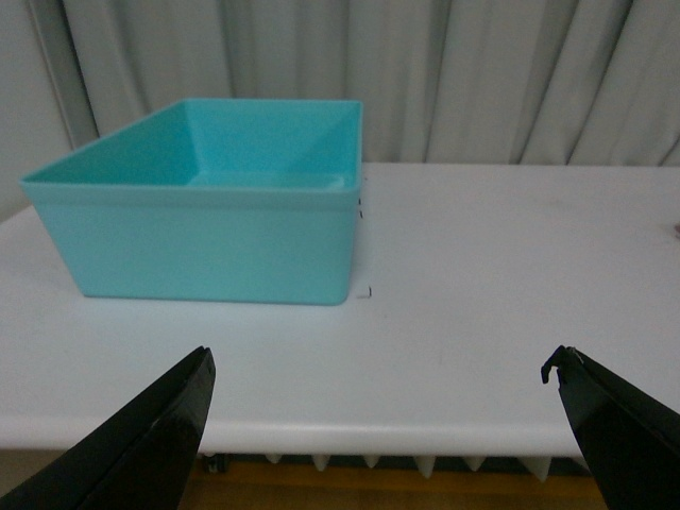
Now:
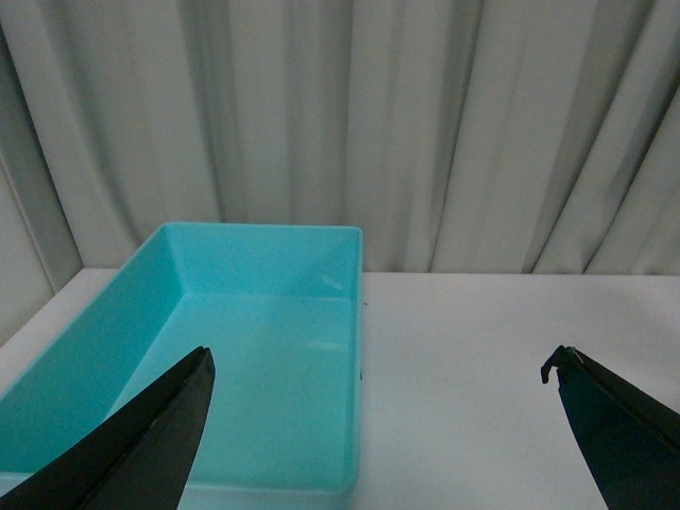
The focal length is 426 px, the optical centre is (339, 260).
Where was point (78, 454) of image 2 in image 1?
on the gripper
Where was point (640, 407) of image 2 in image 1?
on the gripper
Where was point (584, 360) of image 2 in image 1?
on the gripper
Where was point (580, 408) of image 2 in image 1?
on the gripper
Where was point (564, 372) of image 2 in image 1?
on the gripper
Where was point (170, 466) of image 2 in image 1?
on the gripper
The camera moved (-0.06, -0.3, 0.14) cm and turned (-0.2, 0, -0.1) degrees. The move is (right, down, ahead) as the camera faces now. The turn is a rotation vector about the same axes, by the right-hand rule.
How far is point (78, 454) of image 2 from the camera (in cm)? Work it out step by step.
Match in image 1: it moves with the camera, so can't triangulate
Depth ≈ 6.6 cm
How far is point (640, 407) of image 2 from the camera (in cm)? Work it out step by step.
Match in image 1: it moves with the camera, so can't triangulate
Depth ≈ 7.7 cm
